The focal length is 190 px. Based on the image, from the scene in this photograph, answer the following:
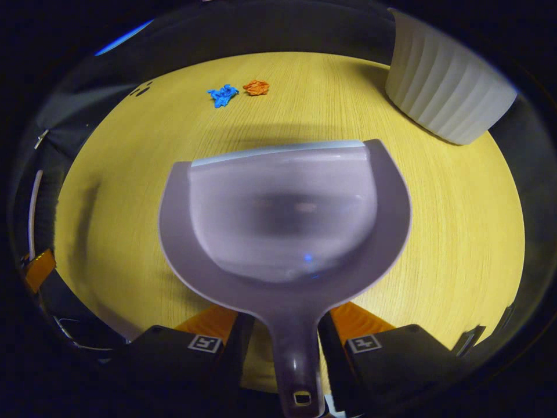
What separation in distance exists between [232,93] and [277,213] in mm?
207

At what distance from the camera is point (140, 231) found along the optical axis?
16.0cm

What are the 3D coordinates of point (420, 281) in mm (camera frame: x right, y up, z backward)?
(122, -71, -113)

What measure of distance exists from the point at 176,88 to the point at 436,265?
0.51 meters

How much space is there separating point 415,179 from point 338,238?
109 mm

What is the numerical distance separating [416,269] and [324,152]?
0.473 feet

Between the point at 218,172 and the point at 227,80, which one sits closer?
the point at 218,172

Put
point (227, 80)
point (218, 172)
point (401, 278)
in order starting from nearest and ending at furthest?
point (401, 278) < point (218, 172) < point (227, 80)

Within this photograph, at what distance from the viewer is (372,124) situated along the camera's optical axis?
176 mm

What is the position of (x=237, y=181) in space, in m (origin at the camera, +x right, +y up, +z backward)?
(-0.037, 0.028, -0.160)

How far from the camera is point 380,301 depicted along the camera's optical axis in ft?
0.37

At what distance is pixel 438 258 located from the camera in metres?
0.12

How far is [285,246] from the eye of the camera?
0.14m

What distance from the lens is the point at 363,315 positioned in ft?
0.30

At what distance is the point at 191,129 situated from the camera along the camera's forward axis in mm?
201

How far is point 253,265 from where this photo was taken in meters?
0.14

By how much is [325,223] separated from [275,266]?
55 mm

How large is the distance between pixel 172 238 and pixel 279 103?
208 mm

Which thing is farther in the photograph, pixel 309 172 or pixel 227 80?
pixel 227 80

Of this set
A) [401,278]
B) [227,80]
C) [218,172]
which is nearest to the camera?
[401,278]

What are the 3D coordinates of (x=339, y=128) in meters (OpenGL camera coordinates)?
(0.065, 0.099, -0.176)

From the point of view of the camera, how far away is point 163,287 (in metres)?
0.14

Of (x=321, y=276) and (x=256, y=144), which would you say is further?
(x=256, y=144)
